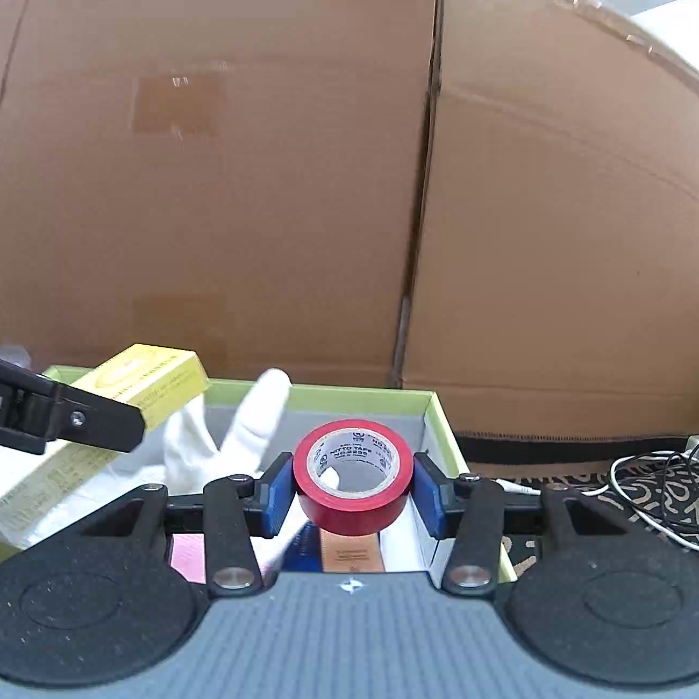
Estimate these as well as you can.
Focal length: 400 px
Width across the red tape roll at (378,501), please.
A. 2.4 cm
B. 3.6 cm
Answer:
B.
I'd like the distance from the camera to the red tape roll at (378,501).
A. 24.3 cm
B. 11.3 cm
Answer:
B.
